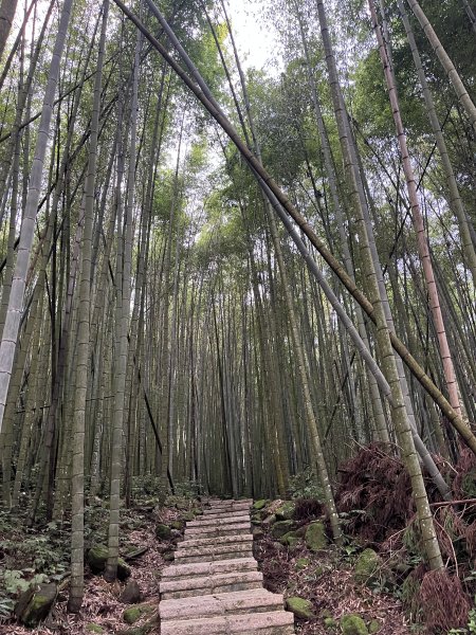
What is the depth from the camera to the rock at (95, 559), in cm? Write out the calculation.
Edges: (96, 545), (96, 574)
Physical size across the view ≈ 19.4 cm
Size in the image = 574 - 545 = 29 px
Focal length ≈ 450 px
Depth = focal length · physical size / size in the image = 450 · 19.4 / 29 = 301.0 cm
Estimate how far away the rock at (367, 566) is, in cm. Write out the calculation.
Edges: (366, 548), (366, 582)
Physical size across the view ≈ 20.0 cm
Size in the image = 582 - 548 = 34 px
Depth = focal length · physical size / size in the image = 450 · 20.0 / 34 = 264.7 cm
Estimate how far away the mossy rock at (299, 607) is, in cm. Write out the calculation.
Edges: (285, 603), (314, 612)
Physical size across the view ≈ 16.8 cm
Size in the image = √((314 - 285)² + (612 - 603)²) = 30 px
Depth = focal length · physical size / size in the image = 450 · 16.8 / 30 = 252.0 cm
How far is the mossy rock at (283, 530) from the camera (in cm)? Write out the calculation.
Edges: (271, 536), (291, 521)
Physical size across the view ≈ 21.7 cm
Size in the image = √((291 - 271)² + (536 - 521)²) = 25 px
Depth = focal length · physical size / size in the image = 450 · 21.7 / 25 = 390.6 cm
